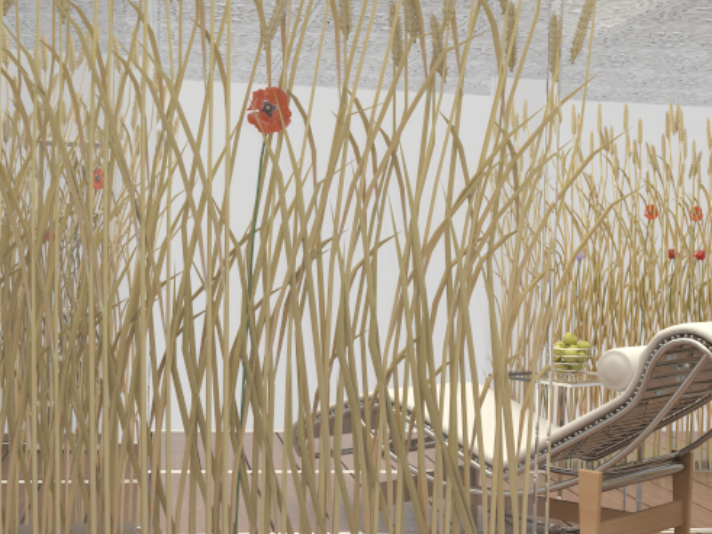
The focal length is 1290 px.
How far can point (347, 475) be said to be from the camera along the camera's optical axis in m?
1.95

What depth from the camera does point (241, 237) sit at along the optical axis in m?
1.92

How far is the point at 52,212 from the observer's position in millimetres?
1878

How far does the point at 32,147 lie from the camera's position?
1.87 m

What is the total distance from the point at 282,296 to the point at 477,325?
31cm

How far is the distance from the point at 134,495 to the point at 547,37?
0.93m

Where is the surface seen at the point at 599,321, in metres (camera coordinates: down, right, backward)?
(0.25, 1.13, -5.92)

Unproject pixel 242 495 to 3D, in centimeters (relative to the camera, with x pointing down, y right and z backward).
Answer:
(34, -17, -193)

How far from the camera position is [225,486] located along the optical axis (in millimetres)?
1923

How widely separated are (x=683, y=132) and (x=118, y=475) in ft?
15.0

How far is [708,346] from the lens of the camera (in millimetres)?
4094

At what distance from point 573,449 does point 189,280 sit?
263cm

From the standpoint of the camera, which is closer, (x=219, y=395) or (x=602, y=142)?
(x=219, y=395)

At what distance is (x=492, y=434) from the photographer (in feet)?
6.51

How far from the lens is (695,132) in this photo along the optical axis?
5967mm

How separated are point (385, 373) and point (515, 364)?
0.67 ft

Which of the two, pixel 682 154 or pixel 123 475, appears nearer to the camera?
pixel 123 475

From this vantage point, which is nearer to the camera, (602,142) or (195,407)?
(195,407)

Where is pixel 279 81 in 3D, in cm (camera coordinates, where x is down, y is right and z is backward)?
(-28, -11, -192)

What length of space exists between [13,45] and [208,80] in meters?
0.28

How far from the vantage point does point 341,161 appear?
1.94 meters
